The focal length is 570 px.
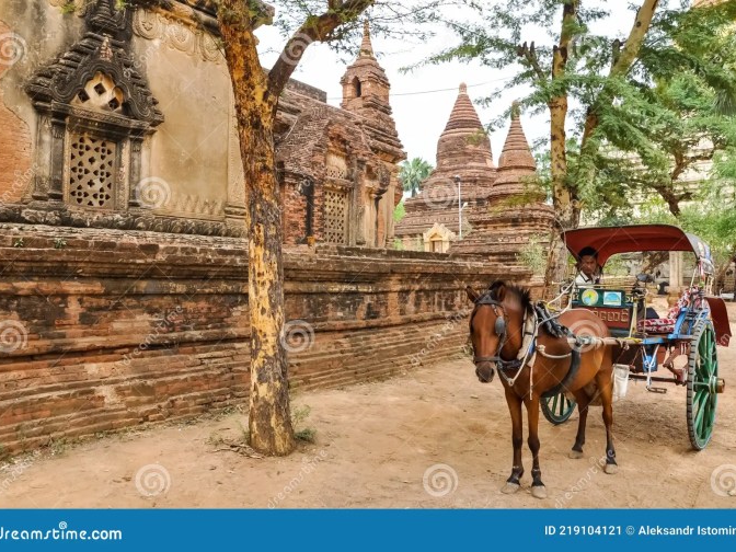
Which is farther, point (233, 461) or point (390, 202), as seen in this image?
point (390, 202)

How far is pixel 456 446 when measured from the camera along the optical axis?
5.15m

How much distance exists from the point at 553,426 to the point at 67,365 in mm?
4581

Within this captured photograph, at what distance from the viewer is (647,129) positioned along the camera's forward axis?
29.9 ft

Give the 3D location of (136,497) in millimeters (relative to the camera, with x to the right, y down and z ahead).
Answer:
(-1492, 1429, 3698)

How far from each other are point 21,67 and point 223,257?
12.1 ft

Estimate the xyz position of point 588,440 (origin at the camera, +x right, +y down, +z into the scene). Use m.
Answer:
(2.06, 1.54, 5.34)

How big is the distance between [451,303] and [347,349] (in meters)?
3.29

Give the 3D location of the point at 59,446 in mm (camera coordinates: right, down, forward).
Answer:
(-2394, 1323, 4458)

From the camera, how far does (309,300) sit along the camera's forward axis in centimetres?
715

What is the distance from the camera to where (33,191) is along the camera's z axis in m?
7.09

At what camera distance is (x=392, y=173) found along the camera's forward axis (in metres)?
19.3

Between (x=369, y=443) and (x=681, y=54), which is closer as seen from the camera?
(x=369, y=443)

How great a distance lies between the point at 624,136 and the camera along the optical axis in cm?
854

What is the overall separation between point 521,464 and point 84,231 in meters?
5.63

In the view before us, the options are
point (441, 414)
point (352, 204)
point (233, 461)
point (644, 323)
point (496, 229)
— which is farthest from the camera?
point (496, 229)

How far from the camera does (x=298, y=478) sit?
13.7 ft

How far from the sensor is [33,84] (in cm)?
695

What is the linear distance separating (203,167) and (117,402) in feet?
15.8

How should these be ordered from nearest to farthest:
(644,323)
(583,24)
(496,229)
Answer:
(644,323) → (583,24) → (496,229)

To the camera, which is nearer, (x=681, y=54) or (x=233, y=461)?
(x=233, y=461)

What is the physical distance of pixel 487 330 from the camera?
3.80 m

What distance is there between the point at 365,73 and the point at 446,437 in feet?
54.0
